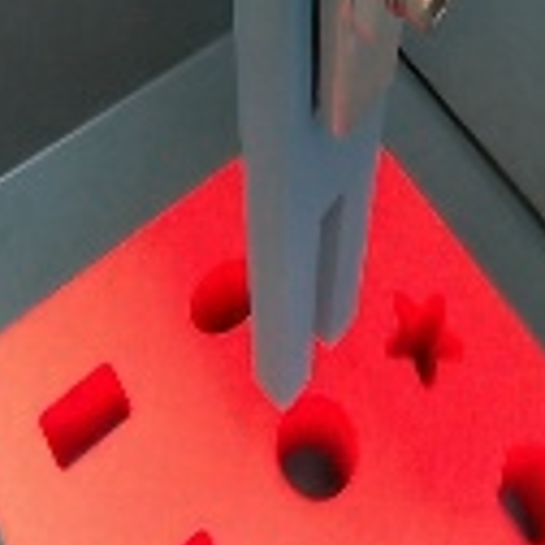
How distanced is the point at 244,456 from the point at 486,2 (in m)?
0.265

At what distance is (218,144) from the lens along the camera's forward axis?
0.424 metres

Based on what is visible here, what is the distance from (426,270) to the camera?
1.096 ft

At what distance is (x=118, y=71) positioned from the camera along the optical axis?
1.394ft

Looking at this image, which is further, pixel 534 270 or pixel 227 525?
pixel 534 270

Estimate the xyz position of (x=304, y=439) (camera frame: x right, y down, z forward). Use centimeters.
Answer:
(1.6, 5.9, 33.0)

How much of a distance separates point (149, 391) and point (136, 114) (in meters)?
0.174

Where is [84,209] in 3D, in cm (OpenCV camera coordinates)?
(-11.2, -2.8, 40.2)

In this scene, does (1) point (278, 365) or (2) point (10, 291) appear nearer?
(1) point (278, 365)

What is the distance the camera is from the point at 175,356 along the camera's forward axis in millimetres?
313

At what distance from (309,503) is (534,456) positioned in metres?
0.105

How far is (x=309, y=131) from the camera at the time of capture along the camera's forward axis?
0.149m

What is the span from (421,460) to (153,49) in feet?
0.850

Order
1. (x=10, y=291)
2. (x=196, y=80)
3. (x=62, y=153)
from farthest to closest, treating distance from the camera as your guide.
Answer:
(x=196, y=80) → (x=62, y=153) → (x=10, y=291)

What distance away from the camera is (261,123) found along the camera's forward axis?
14.6 centimetres

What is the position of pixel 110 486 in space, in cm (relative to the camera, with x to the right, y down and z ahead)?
(-6.8, 6.7, 29.0)

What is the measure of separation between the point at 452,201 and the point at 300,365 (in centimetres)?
22.5

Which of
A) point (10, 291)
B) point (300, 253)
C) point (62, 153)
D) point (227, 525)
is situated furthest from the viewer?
point (62, 153)

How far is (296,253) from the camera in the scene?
0.174 metres

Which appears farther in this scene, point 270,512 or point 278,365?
point 270,512

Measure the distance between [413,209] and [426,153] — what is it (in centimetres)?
8.9

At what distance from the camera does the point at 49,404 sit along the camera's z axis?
0.303 metres

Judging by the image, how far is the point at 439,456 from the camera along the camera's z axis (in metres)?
0.299
